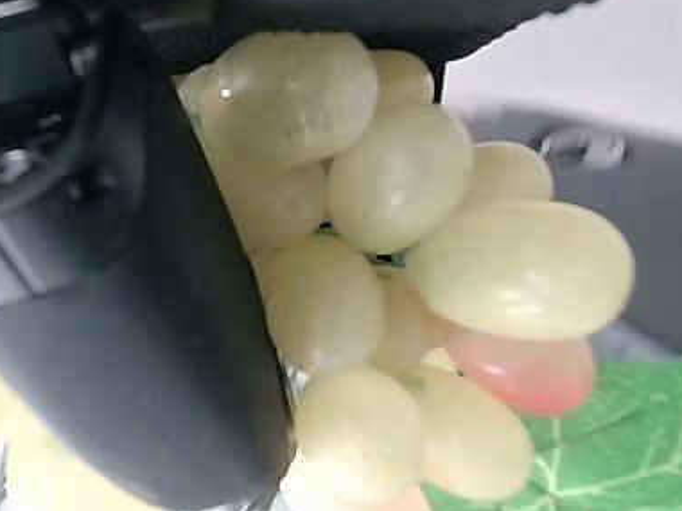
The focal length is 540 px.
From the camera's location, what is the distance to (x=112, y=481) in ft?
0.271

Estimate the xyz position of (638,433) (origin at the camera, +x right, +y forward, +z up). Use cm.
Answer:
(6.8, 14.4, -4.2)

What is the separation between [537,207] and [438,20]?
39 mm

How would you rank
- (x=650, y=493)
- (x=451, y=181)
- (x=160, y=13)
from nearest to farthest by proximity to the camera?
(x=160, y=13) → (x=451, y=181) → (x=650, y=493)

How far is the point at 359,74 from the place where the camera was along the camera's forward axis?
8.1 cm

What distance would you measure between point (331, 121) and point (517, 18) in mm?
28

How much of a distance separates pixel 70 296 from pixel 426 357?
73 millimetres

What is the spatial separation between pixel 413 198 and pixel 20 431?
7.8 centimetres

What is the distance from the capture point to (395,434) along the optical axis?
98mm

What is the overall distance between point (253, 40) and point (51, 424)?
6.2 centimetres

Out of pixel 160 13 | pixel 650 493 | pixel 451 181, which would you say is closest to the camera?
pixel 160 13

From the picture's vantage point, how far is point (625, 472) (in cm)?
14.2

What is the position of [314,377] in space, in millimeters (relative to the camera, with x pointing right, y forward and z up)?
(-5, 97, -22)

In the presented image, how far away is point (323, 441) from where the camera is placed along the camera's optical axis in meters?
0.098

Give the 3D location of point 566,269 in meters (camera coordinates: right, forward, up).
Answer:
(0.034, 0.091, -0.002)

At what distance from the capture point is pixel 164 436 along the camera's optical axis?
0.077m

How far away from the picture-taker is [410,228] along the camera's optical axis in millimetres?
95

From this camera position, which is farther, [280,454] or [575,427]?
[575,427]

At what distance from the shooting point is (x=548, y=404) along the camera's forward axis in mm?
115

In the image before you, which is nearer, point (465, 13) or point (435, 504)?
point (465, 13)

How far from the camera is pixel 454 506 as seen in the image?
127 mm

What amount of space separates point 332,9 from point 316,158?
27 millimetres

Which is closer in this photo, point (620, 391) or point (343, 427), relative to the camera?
point (343, 427)
